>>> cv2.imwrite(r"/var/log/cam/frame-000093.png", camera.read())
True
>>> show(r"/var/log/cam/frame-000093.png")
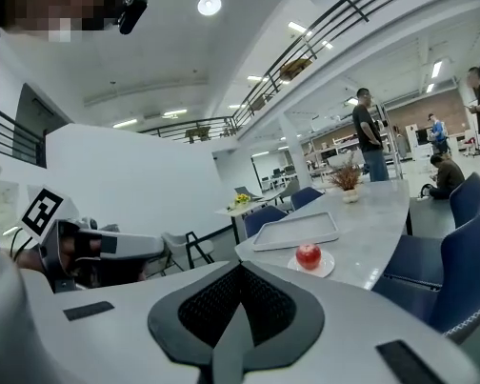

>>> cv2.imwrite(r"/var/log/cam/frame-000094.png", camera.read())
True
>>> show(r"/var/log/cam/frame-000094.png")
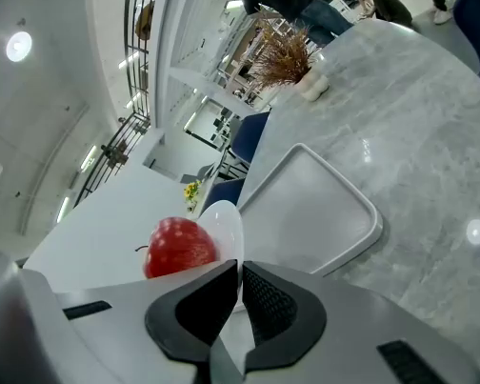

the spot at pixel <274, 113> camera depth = 0.64 meters
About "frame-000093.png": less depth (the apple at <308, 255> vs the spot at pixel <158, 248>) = the spot at pixel <158, 248>
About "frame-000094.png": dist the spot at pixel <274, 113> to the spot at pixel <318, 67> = 0.34 meters
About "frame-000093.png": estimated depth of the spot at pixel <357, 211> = 0.61 meters
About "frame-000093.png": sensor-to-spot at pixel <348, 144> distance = 2.19 meters
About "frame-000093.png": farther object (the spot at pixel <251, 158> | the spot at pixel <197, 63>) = the spot at pixel <251, 158>
